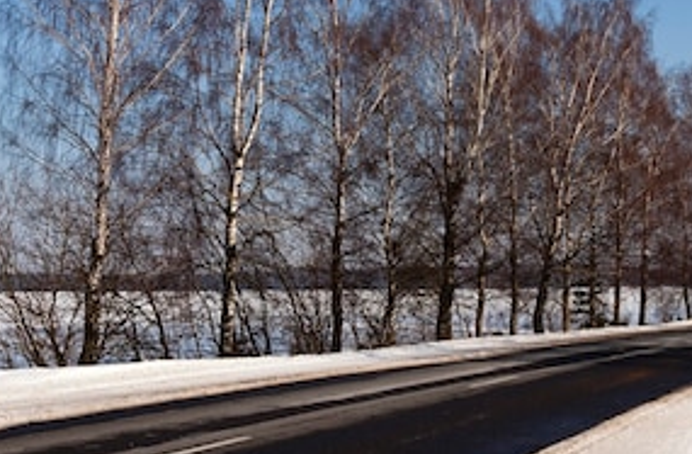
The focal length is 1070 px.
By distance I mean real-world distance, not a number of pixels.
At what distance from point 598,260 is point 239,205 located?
2330 centimetres

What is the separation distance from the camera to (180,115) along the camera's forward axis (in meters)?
22.2

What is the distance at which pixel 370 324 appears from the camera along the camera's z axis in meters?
30.4

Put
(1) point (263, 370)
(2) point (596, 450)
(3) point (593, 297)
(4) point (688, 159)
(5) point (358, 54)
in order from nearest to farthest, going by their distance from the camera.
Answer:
1. (2) point (596, 450)
2. (1) point (263, 370)
3. (5) point (358, 54)
4. (3) point (593, 297)
5. (4) point (688, 159)

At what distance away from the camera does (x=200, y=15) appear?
2149 cm

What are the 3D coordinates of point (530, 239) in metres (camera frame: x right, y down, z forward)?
(6.34, 0.41, 36.47)

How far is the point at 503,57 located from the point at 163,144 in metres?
12.3

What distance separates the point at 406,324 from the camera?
33257 mm

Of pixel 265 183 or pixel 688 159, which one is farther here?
pixel 688 159

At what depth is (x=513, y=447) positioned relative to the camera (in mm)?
10024

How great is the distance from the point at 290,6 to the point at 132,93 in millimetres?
5449

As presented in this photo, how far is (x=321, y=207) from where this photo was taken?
27452 mm

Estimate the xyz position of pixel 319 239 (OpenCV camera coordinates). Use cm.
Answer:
(-67, 30, 2787)

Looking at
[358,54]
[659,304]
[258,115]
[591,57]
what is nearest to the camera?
[258,115]

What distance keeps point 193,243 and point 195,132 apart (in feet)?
9.71

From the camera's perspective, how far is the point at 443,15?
2908 centimetres

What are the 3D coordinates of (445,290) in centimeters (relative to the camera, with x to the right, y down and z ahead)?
(275, 172, 2940)

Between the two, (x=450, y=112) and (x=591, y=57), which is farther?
(x=591, y=57)

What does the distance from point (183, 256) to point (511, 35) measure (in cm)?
1239

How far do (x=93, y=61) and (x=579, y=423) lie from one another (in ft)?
39.6

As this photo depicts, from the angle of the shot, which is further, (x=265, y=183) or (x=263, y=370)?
(x=265, y=183)

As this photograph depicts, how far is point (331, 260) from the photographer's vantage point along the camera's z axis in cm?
2785

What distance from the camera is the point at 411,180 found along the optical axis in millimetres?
29281
